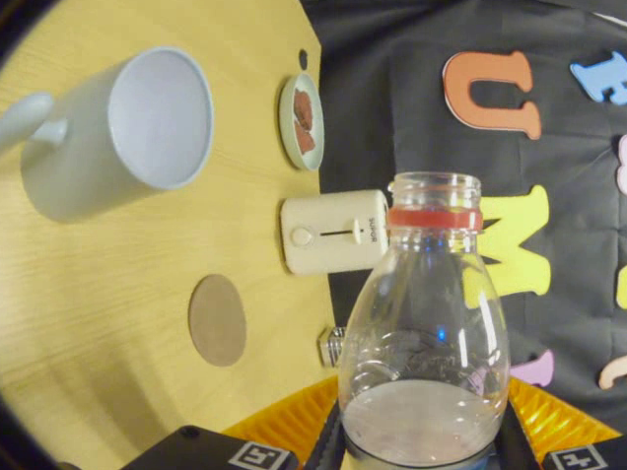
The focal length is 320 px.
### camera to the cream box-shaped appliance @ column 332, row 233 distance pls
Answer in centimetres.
Approximately 42.3 cm.

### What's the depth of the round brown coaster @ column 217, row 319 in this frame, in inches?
Around 10.4 in.

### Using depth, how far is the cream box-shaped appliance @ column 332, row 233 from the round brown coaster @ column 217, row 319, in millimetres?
Looks like 211 mm.

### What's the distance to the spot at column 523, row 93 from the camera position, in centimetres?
Looks like 68.9 cm.

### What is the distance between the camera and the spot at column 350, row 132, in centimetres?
It's roughly 76.1 cm from the lens.

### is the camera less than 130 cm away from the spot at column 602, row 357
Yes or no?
yes

